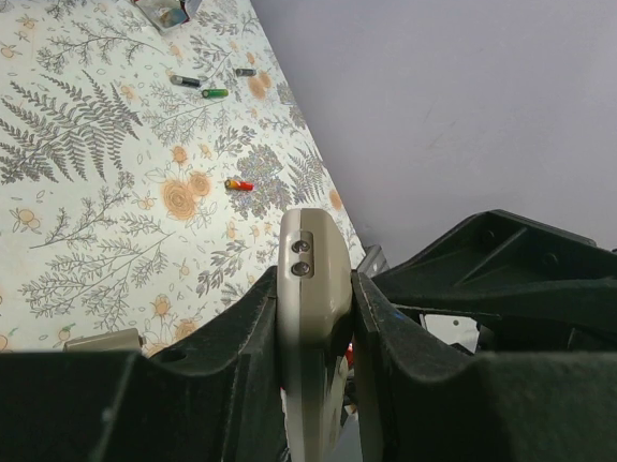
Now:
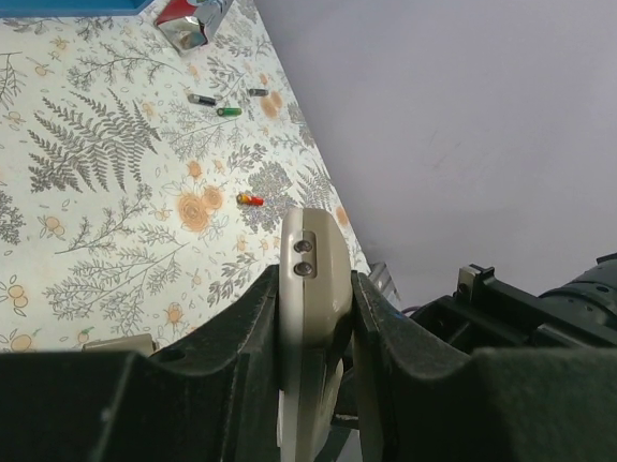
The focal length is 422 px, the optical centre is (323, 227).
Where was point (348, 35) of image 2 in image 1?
[338, 11]
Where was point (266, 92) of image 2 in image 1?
[254, 72]
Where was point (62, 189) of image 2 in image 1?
[36, 179]
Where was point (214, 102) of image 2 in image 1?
[198, 83]
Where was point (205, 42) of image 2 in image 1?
[186, 19]
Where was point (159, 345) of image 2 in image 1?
[146, 340]
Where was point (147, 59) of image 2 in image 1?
[125, 38]
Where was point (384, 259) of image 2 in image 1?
[379, 242]
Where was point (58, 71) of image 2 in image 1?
[27, 52]
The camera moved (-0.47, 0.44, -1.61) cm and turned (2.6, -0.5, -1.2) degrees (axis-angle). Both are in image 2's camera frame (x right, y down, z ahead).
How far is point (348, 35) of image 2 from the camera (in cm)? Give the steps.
Match in image 1: (338, 11)
Lens distortion: small
With the camera's turn undone = (338, 11) rotated by (-2.6, 0.5, 1.2) degrees = (346, 35)
Disparity in x = 346 - 348 = -2 px, too small to triangulate
Depth ≈ 75.4 cm
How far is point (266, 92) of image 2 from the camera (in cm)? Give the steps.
Match in image 1: (254, 72)
Lens distortion: small
With the camera's turn undone = (254, 72) rotated by (-2.6, 0.5, 1.2) degrees = (262, 92)
Disparity in x = 262 - 266 = -4 px, too small to triangulate
Depth ≈ 67.2 cm
